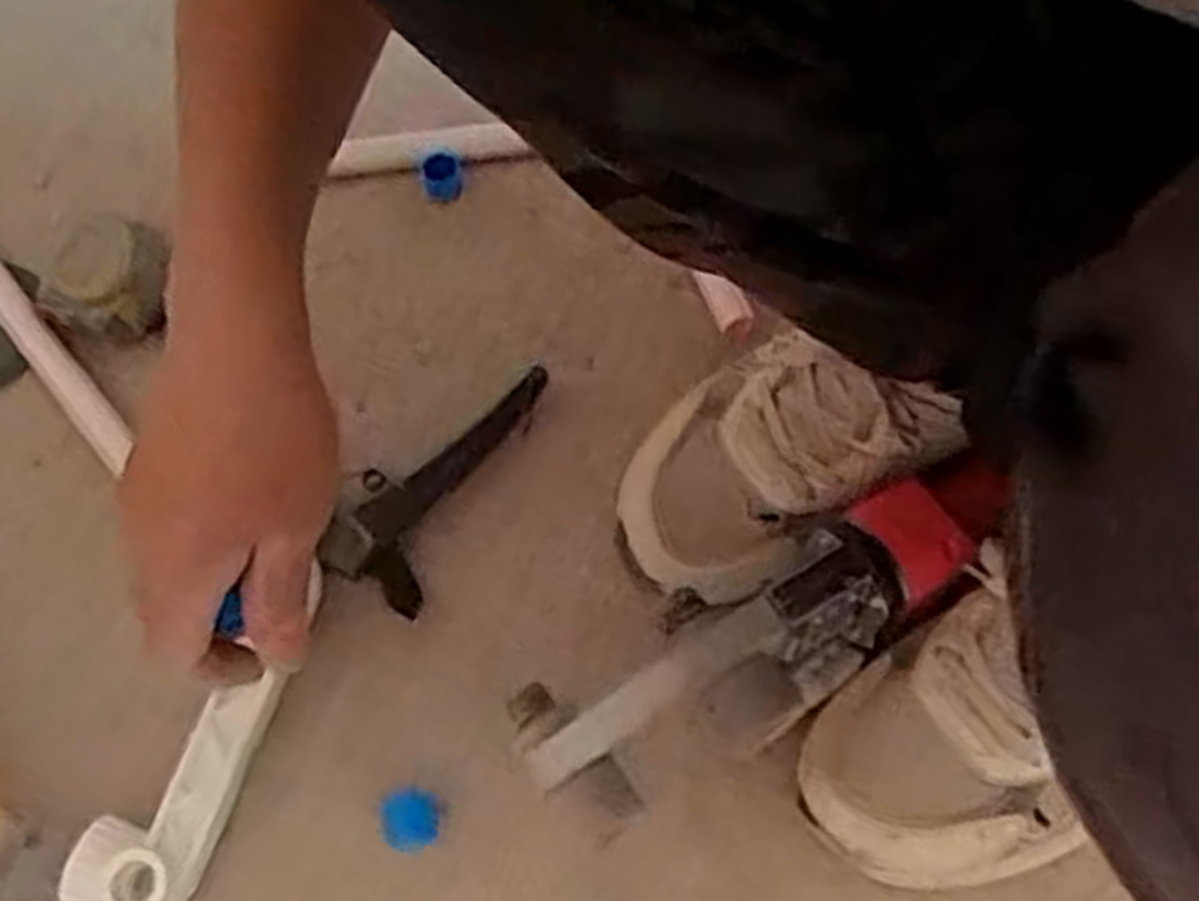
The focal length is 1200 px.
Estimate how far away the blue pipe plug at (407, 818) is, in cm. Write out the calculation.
Edges: (411, 785), (411, 852)
Physical size ≈ 3.1 cm
Size in pixels = 852 − 785 = 67 px
Distance = focal length × physical size / size in pixels = 1200 × 3.1 / 67 = 55.5 cm
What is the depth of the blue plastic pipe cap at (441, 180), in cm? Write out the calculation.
Edges: (442, 150), (442, 203)
Physical size ≈ 3.2 cm
Size in pixels = 203 − 150 = 53 px
Distance = focal length × physical size / size in pixels = 1200 × 3.2 / 53 = 72.5 cm
